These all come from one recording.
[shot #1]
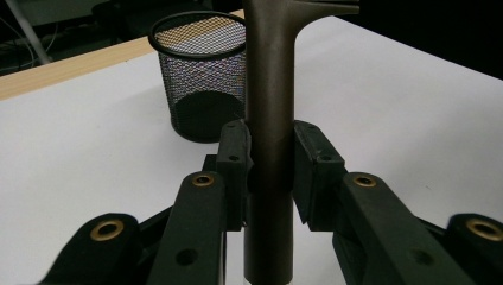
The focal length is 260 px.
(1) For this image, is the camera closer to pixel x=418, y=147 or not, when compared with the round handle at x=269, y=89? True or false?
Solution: false
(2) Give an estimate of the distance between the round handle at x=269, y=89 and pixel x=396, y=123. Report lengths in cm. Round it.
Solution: 28
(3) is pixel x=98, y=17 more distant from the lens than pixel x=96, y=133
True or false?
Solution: true
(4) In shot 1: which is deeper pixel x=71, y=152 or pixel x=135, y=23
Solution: pixel x=135, y=23
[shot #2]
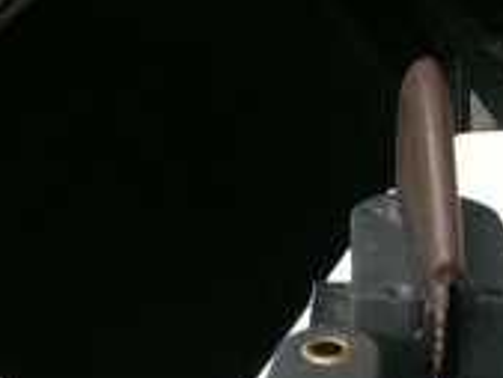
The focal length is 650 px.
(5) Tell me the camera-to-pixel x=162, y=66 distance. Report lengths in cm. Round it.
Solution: 127
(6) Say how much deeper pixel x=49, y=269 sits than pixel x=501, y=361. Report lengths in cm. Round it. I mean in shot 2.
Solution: 112
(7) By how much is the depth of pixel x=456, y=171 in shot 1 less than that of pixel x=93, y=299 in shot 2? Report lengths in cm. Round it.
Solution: 98
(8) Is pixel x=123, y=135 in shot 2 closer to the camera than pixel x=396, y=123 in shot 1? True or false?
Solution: false
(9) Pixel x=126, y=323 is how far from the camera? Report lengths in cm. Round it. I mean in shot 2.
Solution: 127
